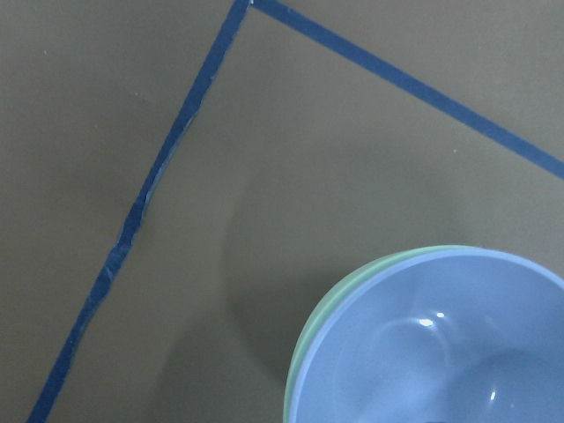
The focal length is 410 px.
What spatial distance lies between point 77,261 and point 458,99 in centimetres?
24.8

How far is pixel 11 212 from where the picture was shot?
9.15 inches

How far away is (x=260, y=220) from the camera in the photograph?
0.244m

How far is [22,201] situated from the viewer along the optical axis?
0.764 ft

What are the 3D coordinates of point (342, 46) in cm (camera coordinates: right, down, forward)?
(3.6, -10.0, 24.6)

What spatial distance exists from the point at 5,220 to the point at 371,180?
0.703ft

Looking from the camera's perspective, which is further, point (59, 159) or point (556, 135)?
point (556, 135)

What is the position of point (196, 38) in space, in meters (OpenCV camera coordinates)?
(-0.050, -0.102, 0.238)

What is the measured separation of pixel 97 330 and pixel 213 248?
8.2 centimetres

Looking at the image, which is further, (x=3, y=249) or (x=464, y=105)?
(x=464, y=105)

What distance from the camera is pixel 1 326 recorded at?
233 millimetres

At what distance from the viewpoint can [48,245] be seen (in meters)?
0.234

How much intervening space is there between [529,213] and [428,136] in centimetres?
8.3

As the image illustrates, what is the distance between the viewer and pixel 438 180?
0.254 meters

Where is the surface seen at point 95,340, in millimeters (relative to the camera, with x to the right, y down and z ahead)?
(-108, 74, 237)

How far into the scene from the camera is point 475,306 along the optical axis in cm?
22.0

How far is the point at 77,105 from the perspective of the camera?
0.234m

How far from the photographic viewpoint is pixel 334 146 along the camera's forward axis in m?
0.247

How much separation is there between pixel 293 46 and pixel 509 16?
138 mm

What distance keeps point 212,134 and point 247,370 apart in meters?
0.143
